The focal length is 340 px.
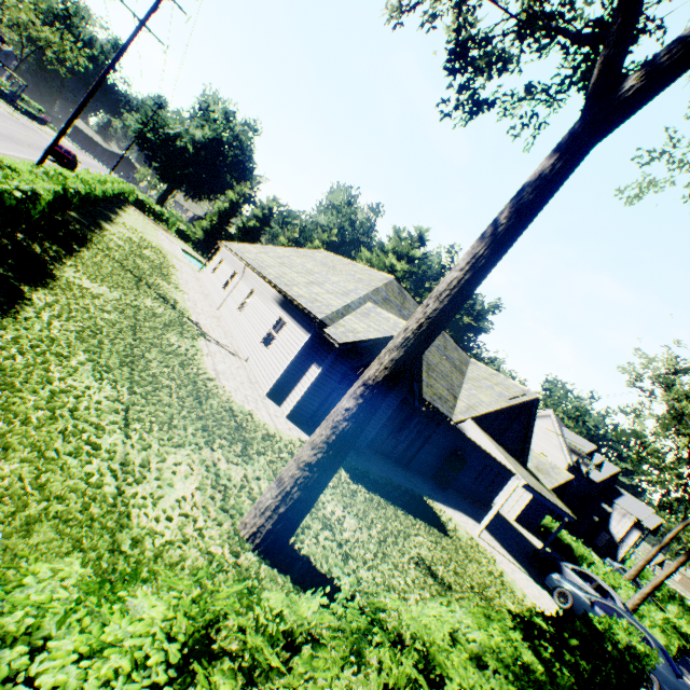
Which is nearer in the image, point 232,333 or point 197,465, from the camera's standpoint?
point 197,465

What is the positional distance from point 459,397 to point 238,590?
19.4 metres

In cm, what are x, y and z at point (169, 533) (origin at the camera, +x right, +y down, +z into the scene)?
(-236, 253, 464)

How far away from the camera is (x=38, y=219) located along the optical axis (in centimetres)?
1182

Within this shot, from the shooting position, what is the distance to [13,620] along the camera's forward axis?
1438 mm

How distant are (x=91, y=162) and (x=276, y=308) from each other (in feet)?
267

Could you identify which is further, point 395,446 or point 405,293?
point 405,293

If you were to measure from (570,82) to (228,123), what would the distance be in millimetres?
61047

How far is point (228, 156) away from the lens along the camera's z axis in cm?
6200

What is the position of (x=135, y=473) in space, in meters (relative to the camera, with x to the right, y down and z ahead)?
(-3.08, 1.89, 5.07)

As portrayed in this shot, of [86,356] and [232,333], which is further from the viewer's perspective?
[232,333]

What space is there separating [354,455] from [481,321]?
232 feet

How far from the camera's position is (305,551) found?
6.27 meters

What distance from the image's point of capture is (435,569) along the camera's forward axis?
9164mm

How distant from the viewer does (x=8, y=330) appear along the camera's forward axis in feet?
19.7

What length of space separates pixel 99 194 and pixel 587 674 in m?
28.7

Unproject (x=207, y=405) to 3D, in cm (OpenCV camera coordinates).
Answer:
(-343, 152, 860)

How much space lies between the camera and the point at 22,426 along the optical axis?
4.51 metres

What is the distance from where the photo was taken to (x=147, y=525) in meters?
4.45

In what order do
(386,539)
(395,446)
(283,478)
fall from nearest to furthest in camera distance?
(283,478)
(386,539)
(395,446)

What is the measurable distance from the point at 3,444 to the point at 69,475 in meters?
0.79

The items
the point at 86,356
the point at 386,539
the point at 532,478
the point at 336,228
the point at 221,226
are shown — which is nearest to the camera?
the point at 86,356

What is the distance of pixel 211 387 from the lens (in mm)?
9836
